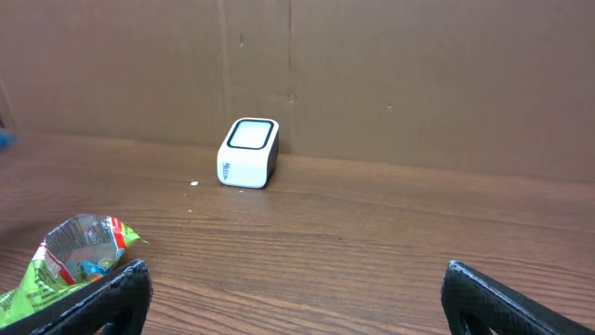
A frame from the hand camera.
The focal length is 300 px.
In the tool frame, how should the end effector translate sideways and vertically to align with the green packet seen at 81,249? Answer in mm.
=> 221 to the left, 135 down
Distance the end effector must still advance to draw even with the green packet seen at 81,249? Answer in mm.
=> 170
